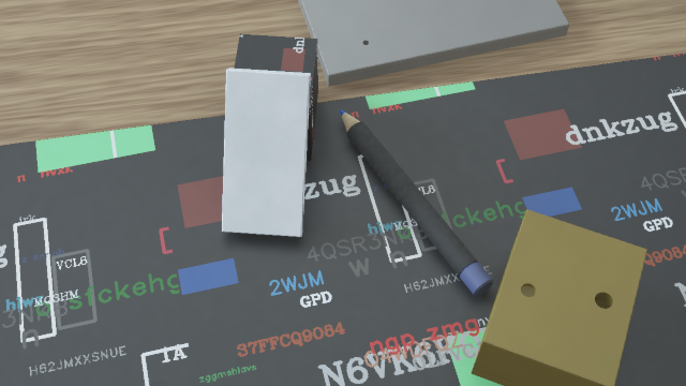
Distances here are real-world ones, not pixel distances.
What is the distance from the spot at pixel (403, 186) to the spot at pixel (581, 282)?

12 cm.

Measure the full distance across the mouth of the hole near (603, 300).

1 cm.

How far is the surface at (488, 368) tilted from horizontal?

90 deg.

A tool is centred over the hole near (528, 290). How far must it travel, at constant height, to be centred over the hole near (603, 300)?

4 cm.

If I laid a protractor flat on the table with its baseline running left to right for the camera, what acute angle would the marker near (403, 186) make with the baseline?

57 deg.

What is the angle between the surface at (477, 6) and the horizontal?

0 deg.

